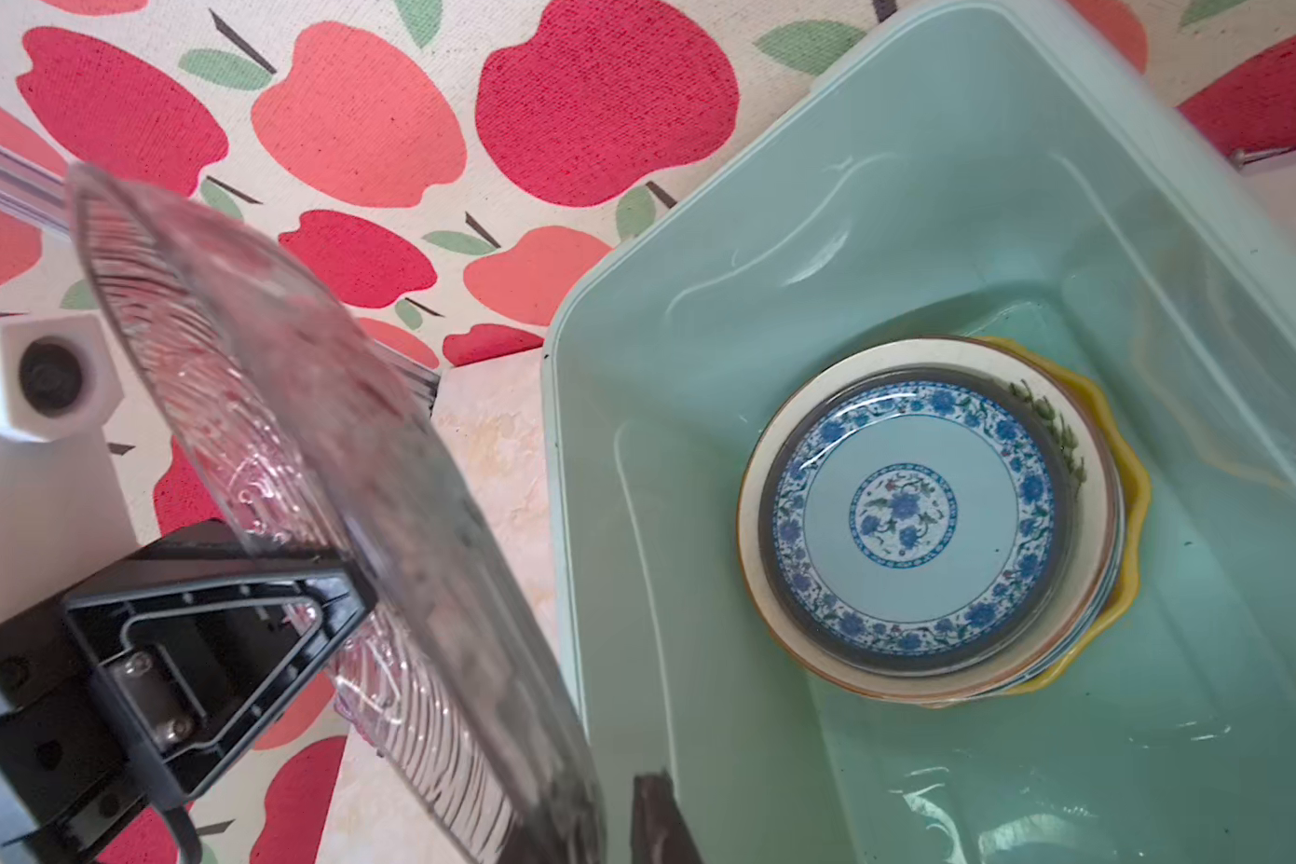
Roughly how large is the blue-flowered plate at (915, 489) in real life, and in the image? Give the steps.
True size: about 14.9 cm
Edge pixels: (914, 368), (914, 675)
Size in pixels = 675 - 368 = 307 px
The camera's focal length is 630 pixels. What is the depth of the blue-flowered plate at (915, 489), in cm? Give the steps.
Distance = focal length * true size / size in pixels = 630 * 14.9 / 307 = 30.6 cm
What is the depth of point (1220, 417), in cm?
20.6
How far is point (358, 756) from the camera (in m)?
0.696
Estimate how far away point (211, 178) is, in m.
0.551
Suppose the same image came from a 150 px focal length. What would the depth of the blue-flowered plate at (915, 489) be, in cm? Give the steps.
Distance = focal length * true size / size in pixels = 150 * 14.9 / 307 = 7.3 cm
